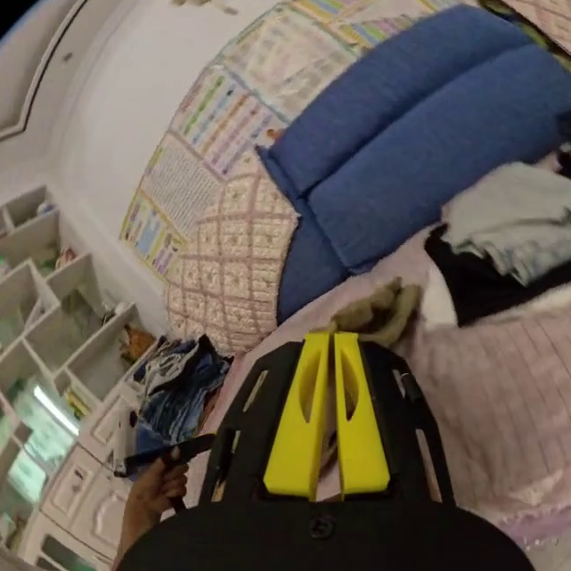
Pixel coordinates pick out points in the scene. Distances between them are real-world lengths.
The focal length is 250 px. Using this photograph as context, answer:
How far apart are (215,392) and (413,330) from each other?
145.4 centimetres

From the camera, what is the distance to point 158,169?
232.5 cm

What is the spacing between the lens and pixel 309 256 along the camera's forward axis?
1356mm

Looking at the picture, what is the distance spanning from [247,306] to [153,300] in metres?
1.76

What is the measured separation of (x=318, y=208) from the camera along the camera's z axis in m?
1.32

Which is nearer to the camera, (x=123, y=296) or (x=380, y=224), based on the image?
(x=380, y=224)

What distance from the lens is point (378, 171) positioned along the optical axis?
1030mm

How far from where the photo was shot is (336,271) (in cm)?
132.6

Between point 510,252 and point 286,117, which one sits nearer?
point 510,252

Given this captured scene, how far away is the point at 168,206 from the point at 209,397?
189.9 cm

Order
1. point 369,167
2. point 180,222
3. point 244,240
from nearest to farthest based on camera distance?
point 369,167, point 244,240, point 180,222

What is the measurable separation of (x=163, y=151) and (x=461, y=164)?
2486 millimetres

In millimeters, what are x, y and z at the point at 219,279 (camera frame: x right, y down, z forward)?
(-431, -49, 1659)

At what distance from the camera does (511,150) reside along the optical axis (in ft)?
2.22

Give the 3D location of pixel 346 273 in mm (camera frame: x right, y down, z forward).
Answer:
(323, -67, 1324)

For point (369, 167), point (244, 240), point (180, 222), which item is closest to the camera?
point (369, 167)

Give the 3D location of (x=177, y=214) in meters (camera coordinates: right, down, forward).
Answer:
(-1.089, -0.734, 2.462)

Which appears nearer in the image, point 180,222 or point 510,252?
point 510,252

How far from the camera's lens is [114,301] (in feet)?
9.66

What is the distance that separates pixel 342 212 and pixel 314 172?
328 millimetres

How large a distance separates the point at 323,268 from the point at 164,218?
199.9cm

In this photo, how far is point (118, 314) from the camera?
2.66m

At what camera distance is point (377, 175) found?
103.5cm
